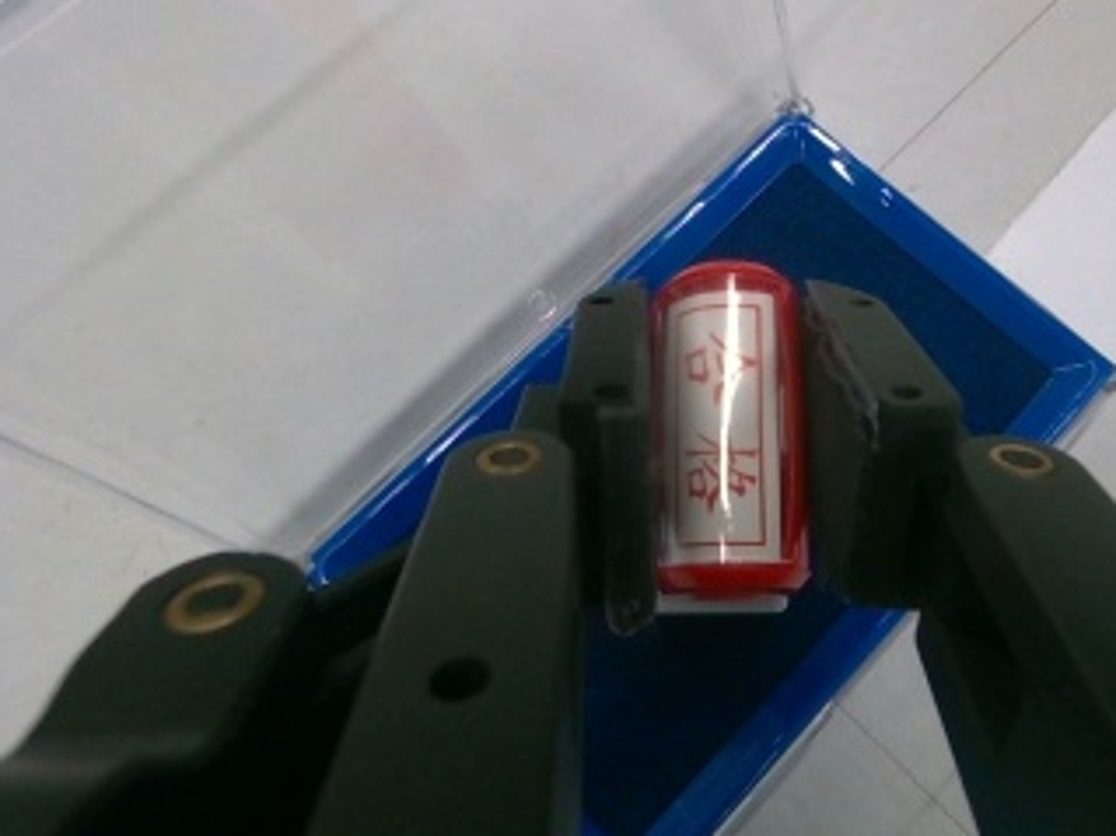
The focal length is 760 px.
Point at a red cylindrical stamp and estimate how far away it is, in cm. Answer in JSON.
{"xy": [725, 309], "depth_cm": 10.8}
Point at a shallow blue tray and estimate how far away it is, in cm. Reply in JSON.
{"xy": [704, 690], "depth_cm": 13.0}
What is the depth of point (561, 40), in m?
0.181
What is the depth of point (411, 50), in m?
0.180
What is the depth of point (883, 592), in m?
0.091
